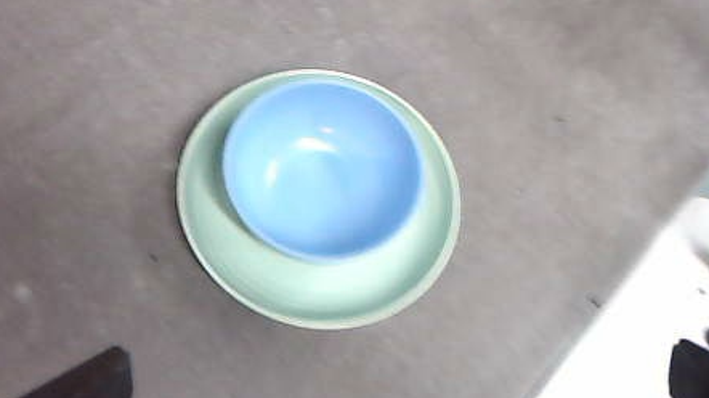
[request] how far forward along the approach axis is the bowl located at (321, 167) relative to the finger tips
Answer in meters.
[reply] 0.404
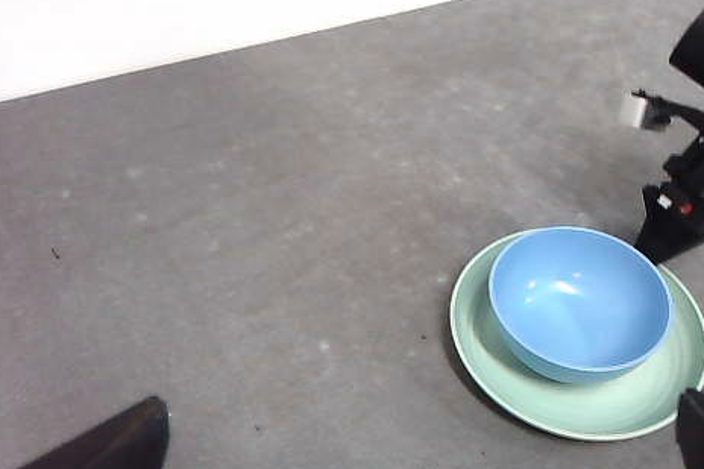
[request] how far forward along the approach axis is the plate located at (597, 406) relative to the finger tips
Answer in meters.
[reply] 0.329
